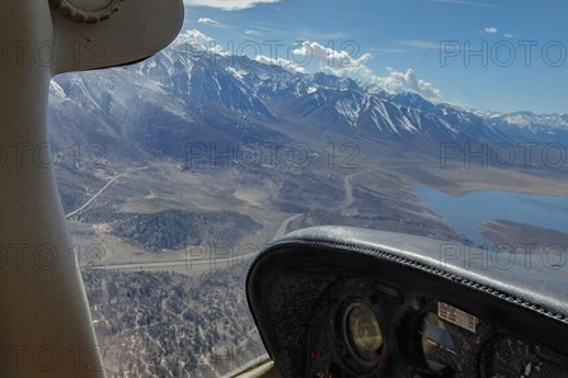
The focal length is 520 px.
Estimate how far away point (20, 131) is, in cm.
59.6
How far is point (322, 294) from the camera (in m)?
0.606
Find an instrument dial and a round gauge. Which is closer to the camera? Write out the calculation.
Instrument dial: pixel (362, 332), depth: about 58.4 cm
Round gauge: pixel (437, 346), depth: about 50.9 cm
Depths: 50.9 < 58.4
Answer: round gauge
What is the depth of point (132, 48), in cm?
76.1
